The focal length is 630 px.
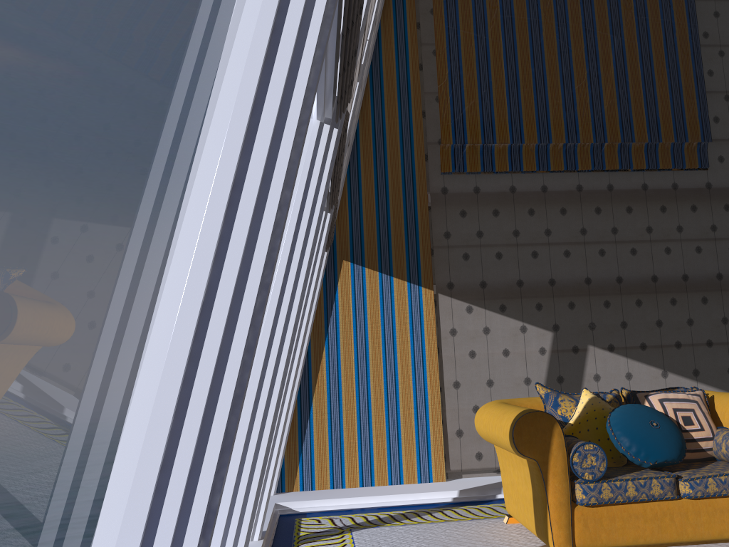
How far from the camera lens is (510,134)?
19.4 ft

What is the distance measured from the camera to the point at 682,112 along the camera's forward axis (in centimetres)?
612

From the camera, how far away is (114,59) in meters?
22.2

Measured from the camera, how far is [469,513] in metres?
4.67

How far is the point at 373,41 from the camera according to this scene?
595 cm

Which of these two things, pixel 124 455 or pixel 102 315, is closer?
pixel 124 455

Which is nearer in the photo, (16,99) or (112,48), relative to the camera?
(16,99)

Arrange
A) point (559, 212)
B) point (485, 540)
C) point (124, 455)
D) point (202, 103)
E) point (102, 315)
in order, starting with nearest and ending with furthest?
point (124, 455) < point (485, 540) < point (559, 212) < point (102, 315) < point (202, 103)

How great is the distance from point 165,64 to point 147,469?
23762 mm

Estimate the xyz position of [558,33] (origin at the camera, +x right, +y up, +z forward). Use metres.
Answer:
(1.74, 2.39, 6.11)

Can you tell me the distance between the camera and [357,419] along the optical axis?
554 cm

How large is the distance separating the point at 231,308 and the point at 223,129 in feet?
8.46

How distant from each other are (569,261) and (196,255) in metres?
5.32

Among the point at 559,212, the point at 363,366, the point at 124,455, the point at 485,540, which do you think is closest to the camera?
the point at 124,455

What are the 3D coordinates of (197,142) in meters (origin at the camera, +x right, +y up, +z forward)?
(-6.09, 4.65, 21.29)

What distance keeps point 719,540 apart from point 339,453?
2935 millimetres

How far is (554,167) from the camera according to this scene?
6.01 m

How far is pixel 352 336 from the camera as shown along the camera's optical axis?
5637 mm

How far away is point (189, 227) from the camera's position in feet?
11.0

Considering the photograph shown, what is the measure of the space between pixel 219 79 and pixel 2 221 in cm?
1976

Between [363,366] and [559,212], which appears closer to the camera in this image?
[363,366]

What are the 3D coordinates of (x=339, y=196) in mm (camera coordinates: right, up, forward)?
(-347, 756, 5737)

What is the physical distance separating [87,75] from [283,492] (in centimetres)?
2093
